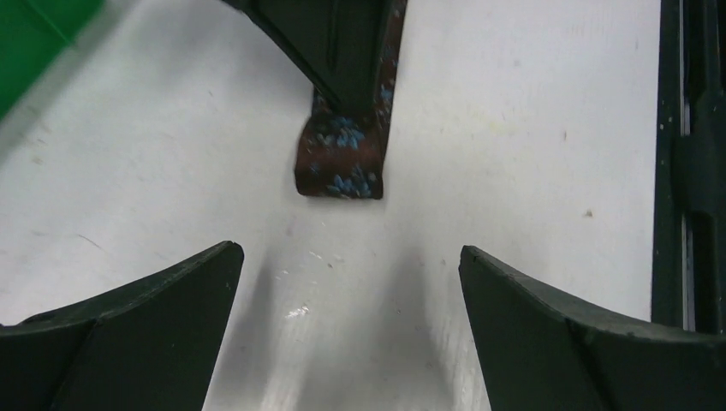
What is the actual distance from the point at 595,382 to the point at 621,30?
0.942 ft

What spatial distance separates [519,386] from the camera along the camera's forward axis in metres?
0.092

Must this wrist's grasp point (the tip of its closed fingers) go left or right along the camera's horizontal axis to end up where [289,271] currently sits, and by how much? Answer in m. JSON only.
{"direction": "left", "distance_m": 0.031}

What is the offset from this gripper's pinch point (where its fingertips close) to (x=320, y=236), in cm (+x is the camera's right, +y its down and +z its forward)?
(-1.6, -0.3, 4.6)

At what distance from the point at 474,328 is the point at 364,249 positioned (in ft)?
0.255

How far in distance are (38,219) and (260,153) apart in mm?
119

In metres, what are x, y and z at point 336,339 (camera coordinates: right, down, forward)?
(-0.012, 0.062, 0.179)

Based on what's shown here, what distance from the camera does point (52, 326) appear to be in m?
0.065

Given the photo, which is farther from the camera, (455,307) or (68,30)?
(68,30)

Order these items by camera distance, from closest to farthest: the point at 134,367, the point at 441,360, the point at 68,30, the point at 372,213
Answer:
the point at 134,367
the point at 441,360
the point at 372,213
the point at 68,30

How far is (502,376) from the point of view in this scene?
103mm

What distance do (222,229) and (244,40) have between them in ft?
0.411

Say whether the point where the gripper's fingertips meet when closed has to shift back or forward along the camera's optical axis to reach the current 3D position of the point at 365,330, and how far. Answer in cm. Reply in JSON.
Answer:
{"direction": "forward", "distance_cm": 3.1}

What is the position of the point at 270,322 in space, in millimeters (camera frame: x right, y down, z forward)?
(-44, 54, 180)

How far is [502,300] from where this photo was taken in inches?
4.09

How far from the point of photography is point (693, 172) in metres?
0.220

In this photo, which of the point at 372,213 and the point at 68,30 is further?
the point at 68,30

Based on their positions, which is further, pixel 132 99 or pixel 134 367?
pixel 132 99

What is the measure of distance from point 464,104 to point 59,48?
249 mm

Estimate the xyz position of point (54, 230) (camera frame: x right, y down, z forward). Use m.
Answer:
(-0.158, 0.011, 0.189)

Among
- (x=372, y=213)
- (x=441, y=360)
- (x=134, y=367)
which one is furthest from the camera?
(x=372, y=213)

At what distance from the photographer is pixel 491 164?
0.707 feet

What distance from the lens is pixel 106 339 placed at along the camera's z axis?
2.88 inches

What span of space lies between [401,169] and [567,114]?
114mm

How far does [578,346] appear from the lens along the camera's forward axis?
67 millimetres

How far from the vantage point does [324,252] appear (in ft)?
0.632

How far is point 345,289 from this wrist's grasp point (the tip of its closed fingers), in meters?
0.044
